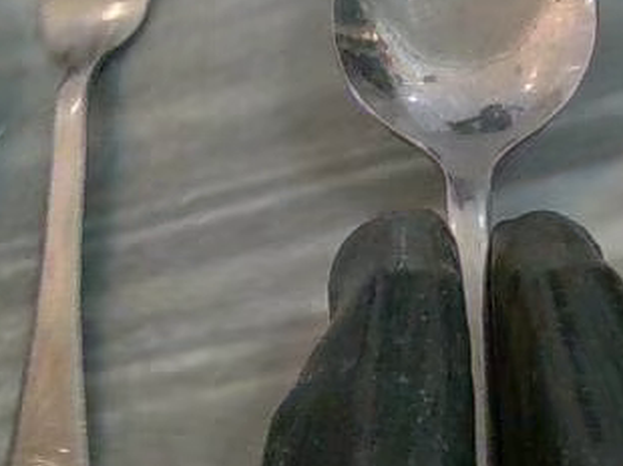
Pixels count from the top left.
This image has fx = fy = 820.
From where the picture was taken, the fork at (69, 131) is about 14.4 cm away.
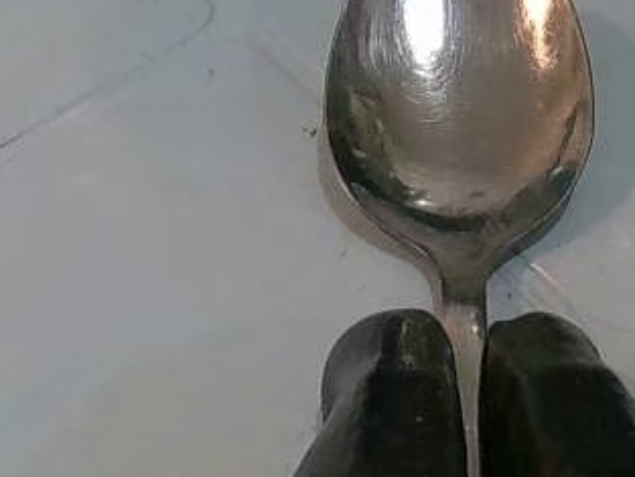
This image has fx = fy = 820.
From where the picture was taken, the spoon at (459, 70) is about 12.1 cm away.
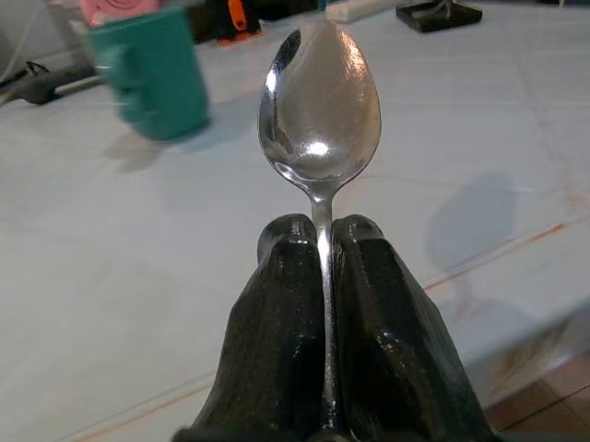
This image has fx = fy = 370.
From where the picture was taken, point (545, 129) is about 22.5 cm away.
